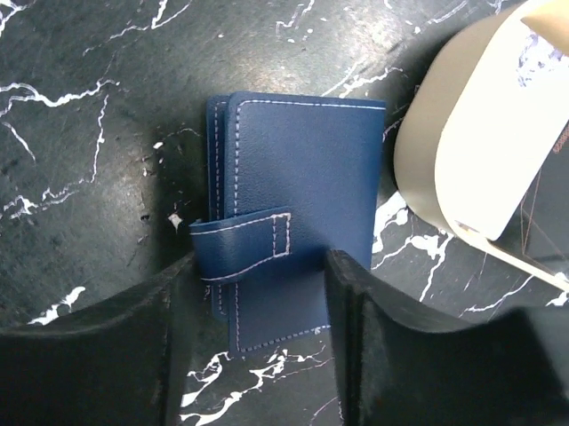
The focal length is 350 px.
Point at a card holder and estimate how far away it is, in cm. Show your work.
Position in the image: (295, 160)
Edges: (272, 343), (294, 95)
Apparent size = sqrt((294 - 272)**2 + (343 - 95)**2) = 249 px
Actual size ~ 9.8 cm
Depth = focal length * actual size / apparent size = 350 * 9.8 / 249 = 13.8 cm
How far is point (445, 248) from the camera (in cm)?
19.2
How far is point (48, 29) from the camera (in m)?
0.131
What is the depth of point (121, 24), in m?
0.135
